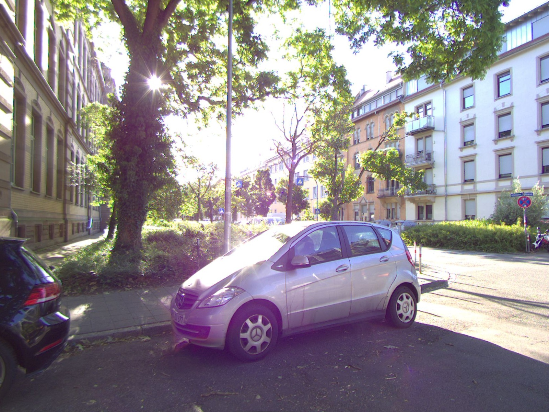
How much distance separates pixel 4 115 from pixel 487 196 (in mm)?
32944

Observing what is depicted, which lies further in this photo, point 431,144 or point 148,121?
point 431,144

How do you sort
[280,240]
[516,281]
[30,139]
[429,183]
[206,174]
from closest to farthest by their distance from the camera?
[280,240]
[516,281]
[30,139]
[429,183]
[206,174]

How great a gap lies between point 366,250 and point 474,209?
100ft

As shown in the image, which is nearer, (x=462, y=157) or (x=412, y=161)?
(x=462, y=157)

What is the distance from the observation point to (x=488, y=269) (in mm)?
10597

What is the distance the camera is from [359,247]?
494cm

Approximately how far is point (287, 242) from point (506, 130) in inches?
1216

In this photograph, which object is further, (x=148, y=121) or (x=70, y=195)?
(x=70, y=195)

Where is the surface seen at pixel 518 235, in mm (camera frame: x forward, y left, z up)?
(17974, -12729, -1462)

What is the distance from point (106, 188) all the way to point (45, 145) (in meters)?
8.59

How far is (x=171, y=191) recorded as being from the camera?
65.8 feet

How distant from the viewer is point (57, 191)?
17577 millimetres

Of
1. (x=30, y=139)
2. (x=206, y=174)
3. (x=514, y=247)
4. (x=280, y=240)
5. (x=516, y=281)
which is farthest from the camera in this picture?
(x=206, y=174)

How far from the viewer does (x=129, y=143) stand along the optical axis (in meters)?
9.23

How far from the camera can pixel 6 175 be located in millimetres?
9771

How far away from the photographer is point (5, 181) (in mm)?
9674

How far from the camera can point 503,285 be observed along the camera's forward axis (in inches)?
318

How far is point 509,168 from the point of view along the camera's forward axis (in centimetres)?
2795

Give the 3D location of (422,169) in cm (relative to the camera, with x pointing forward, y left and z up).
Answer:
(3603, -1554, 371)

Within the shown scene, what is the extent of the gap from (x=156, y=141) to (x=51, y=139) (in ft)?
29.1

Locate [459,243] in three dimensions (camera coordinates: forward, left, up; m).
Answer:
(19.67, -10.60, -2.09)

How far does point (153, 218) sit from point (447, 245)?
1985 cm
